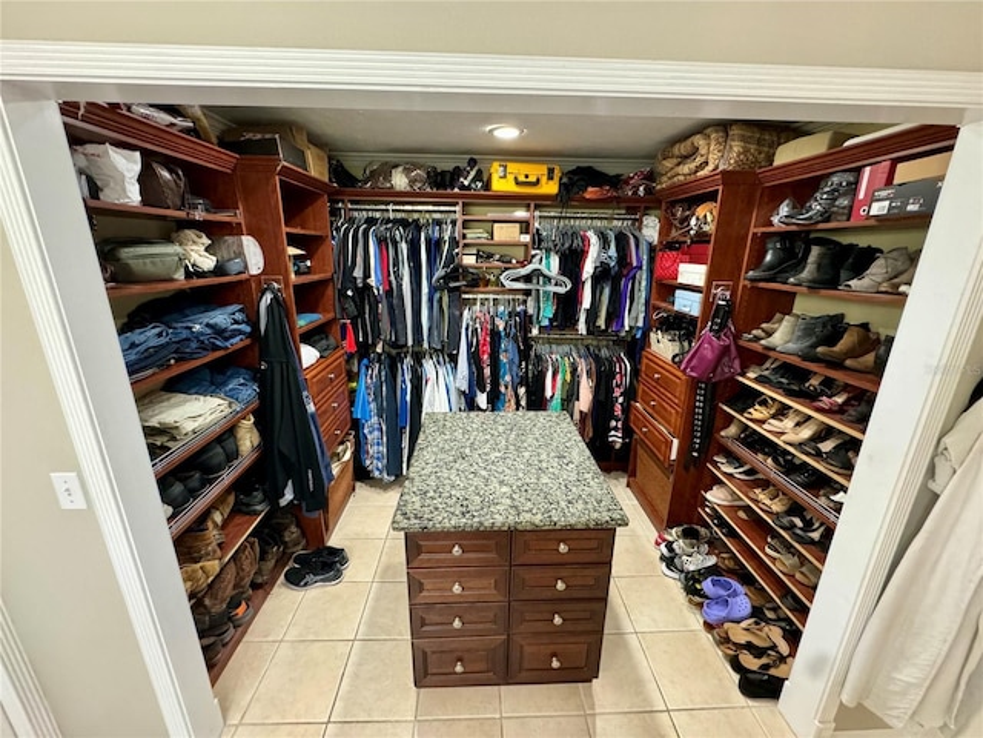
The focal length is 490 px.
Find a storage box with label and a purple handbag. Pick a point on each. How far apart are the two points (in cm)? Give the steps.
Storage box with label: at (906, 199), depth ≈ 166.1 cm
Purple handbag: at (713, 357), depth ≈ 246.5 cm
Difference in the image plane ≈ 58.9 cm
Depth difference = 246.5 − 166.1 = 80.4 cm
Distance = √(difference in the image plane² + depth difference²) = √(58.9² + 80.4²) = 99.7 cm
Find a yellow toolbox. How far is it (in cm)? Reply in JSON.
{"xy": [524, 177], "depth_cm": 306.7}
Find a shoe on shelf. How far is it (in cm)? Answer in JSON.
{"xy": [880, 271], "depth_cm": 181.4}
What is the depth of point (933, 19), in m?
1.172
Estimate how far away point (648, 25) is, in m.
1.173
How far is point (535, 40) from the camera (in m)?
1.172
